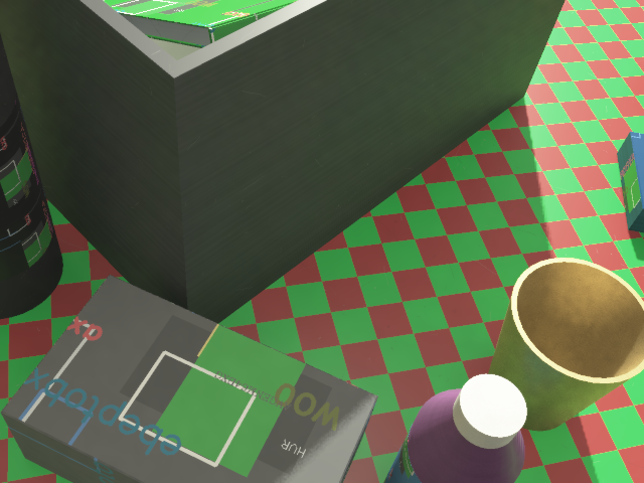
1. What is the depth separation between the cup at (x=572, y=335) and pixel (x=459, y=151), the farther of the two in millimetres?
140 mm farther.
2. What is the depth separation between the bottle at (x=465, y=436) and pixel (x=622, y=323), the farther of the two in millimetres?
109 mm farther.
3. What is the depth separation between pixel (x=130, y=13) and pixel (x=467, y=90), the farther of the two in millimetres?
111 mm farther.
